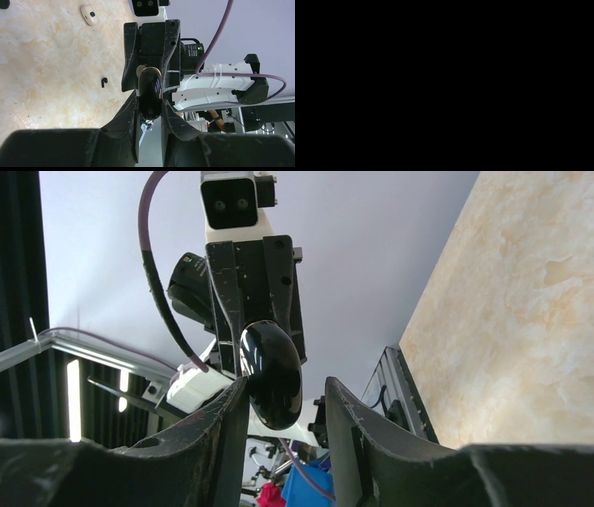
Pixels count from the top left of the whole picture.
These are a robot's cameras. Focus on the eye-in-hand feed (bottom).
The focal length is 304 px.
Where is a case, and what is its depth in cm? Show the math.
Pixel: (271, 374)
Edges: (258, 320), (287, 427)
Apparent size = sqrt((287 - 258)**2 + (427 - 320)**2) = 111 px
Actual size ~ 5.5 cm
Depth = focal length * actual size / apparent size = 304 * 5.5 / 111 = 15.1 cm
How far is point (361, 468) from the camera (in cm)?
7.1
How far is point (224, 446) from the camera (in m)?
0.085
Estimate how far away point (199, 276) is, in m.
0.312
